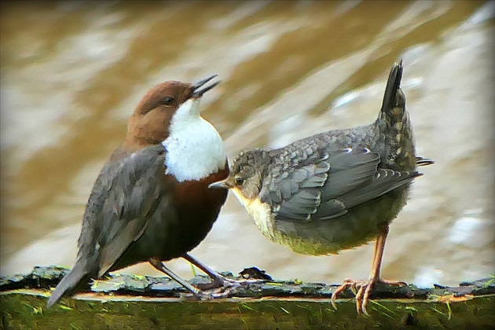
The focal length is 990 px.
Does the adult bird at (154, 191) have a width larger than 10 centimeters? No
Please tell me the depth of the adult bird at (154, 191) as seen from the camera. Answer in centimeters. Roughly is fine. The camera is 59 centimeters from the adult bird at (154, 191).
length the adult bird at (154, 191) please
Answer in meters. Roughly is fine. About 0.17 meters, I think.
